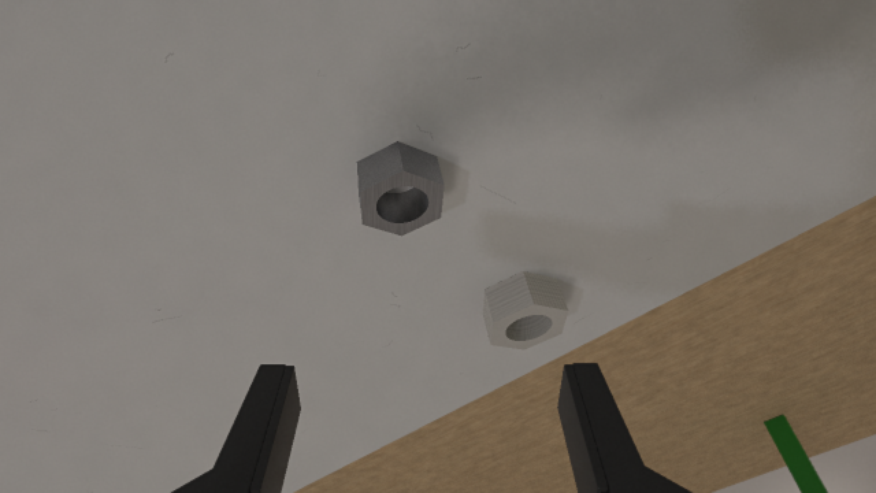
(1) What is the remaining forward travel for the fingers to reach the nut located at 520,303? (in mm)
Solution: About 105 millimetres
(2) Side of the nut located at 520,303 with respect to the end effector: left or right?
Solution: Right
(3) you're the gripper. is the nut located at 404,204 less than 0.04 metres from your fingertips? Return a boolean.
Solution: False
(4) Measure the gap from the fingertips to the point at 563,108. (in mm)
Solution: About 104 millimetres
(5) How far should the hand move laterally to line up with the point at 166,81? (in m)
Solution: 0.068 metres left
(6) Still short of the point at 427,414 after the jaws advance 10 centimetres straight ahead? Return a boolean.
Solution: True
